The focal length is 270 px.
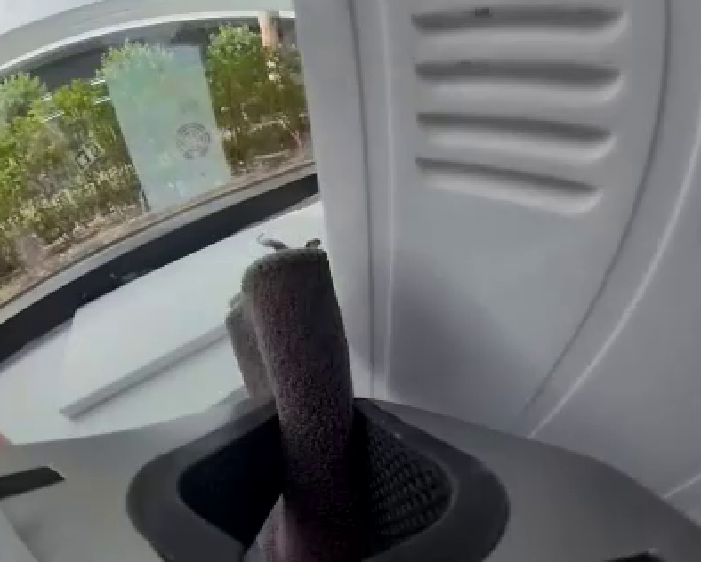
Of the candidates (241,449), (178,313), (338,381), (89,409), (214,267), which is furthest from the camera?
(214,267)

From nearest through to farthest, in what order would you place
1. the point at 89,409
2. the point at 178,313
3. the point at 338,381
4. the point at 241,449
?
the point at 241,449 → the point at 338,381 → the point at 89,409 → the point at 178,313

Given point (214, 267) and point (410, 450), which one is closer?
point (410, 450)

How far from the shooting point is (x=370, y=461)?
0.085m

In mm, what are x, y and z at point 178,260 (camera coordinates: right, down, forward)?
(-267, -31, 370)

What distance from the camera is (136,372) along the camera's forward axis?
0.681 feet

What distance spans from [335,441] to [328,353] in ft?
0.105

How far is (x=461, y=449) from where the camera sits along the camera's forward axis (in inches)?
2.66

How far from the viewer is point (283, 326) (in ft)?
0.277

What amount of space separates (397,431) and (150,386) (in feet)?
0.807

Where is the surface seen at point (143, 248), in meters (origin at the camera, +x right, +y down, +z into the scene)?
(-0.317, -0.049, 0.341)

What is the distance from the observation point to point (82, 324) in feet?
0.847

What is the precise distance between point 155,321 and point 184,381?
98 millimetres

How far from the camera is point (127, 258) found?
1.068 ft

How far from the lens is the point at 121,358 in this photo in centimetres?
21.8

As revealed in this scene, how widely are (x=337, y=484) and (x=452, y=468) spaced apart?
0.152ft

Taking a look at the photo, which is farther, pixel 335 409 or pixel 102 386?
pixel 102 386

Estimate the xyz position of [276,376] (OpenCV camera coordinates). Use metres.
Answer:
(-0.024, 0.032, 0.086)

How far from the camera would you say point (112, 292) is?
31.0cm

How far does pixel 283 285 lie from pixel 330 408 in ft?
0.145

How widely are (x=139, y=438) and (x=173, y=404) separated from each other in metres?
0.180

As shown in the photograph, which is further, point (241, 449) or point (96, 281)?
point (96, 281)

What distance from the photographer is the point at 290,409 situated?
8.4 centimetres
